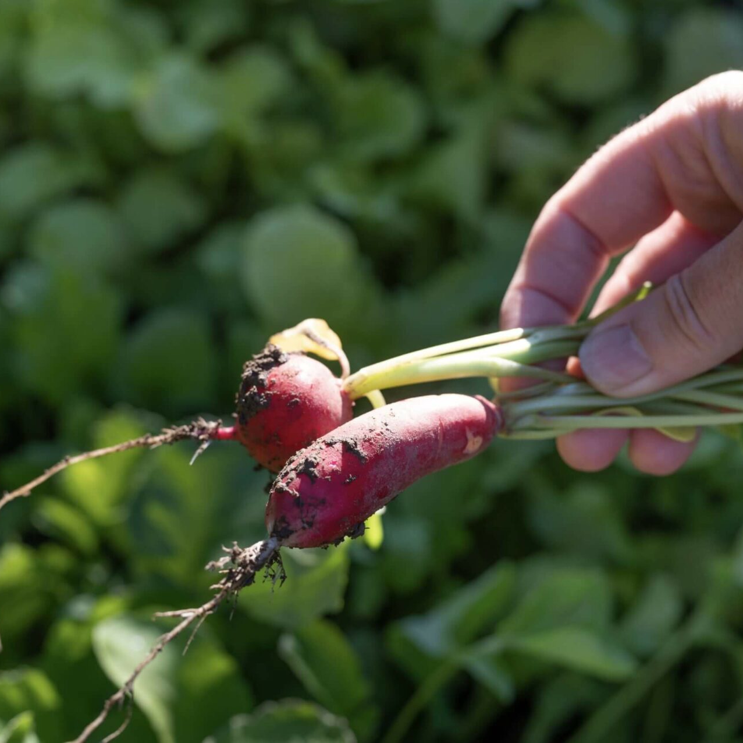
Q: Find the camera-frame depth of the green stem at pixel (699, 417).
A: Looks like 0.352 m.
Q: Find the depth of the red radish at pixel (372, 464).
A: Looks like 0.326 m.
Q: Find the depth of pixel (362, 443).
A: Looks like 0.325 m.
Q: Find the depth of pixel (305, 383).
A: Looks like 0.339 m.
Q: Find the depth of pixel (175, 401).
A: Looks like 0.549 m.
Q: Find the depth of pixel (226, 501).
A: Looks like 0.484 m.
